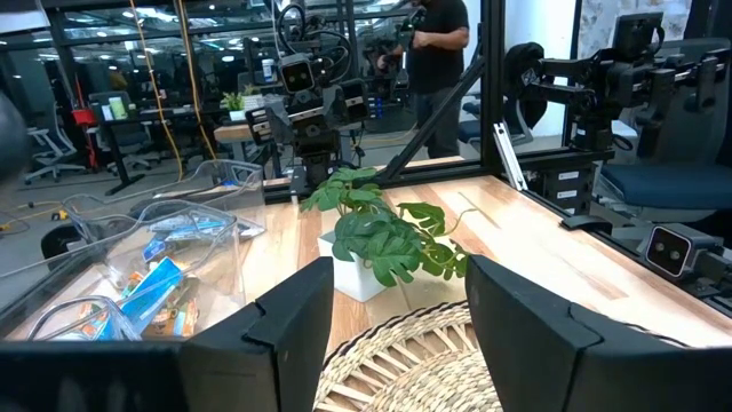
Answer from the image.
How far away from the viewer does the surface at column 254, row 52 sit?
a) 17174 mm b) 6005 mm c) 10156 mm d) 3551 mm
d) 3551 mm
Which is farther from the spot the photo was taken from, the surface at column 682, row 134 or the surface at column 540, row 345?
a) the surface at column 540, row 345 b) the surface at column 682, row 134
b) the surface at column 682, row 134
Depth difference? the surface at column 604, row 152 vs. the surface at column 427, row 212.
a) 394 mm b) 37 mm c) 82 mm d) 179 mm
a) 394 mm
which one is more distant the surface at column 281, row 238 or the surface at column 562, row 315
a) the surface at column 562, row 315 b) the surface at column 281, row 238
b) the surface at column 281, row 238
